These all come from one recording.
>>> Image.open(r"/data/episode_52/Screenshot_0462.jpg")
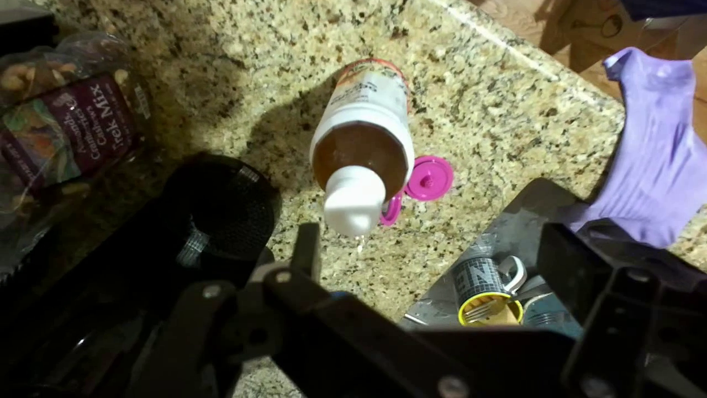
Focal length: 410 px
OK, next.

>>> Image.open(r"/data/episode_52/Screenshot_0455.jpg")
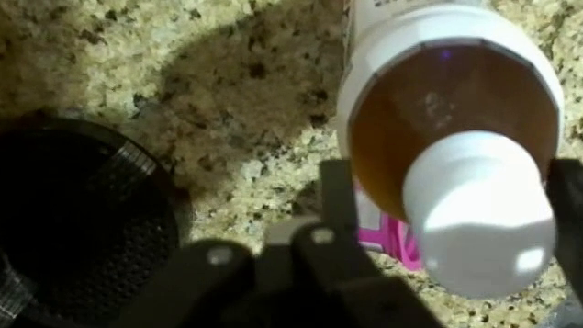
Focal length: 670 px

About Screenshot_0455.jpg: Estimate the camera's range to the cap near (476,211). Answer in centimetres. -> About 13.9 centimetres
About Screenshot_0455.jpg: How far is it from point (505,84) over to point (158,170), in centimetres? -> About 22.3 centimetres
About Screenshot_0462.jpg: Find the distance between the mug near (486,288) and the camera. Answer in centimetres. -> About 60.9 centimetres
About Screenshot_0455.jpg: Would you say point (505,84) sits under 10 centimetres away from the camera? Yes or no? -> No
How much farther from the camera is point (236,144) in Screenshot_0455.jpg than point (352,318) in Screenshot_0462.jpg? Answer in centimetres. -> 27.3 centimetres
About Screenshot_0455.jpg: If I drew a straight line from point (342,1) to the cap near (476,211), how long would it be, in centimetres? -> About 20.6 centimetres
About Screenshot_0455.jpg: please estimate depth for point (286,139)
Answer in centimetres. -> About 36.0 centimetres
